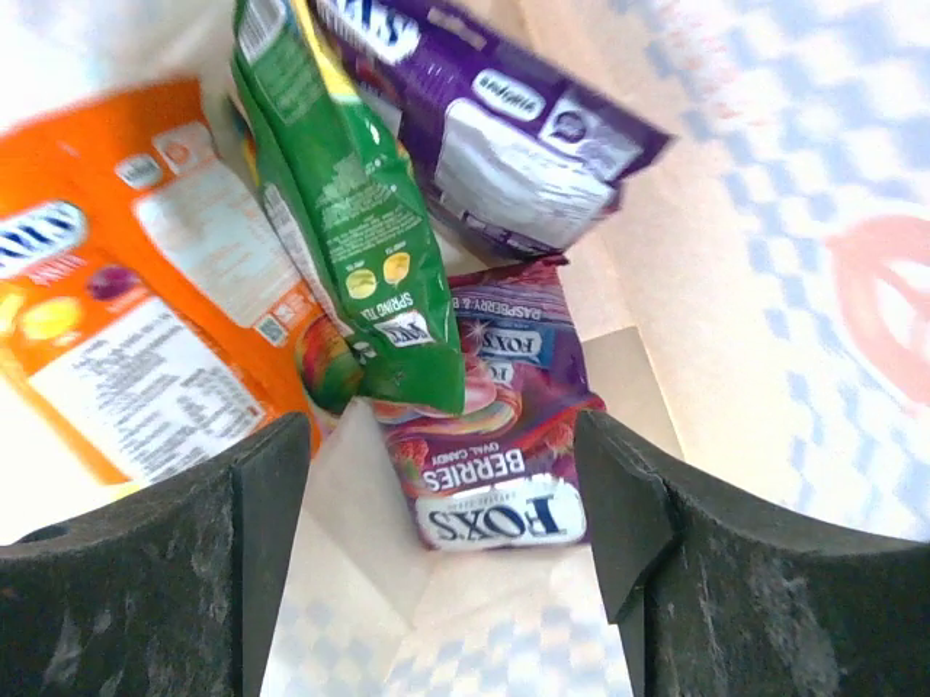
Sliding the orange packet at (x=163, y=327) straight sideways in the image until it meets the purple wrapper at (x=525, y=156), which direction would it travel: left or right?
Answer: right
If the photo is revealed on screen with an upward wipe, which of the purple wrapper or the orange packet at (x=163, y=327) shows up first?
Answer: the orange packet
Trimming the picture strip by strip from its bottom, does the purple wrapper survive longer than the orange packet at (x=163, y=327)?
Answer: yes
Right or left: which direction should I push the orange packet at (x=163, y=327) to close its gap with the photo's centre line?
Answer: right
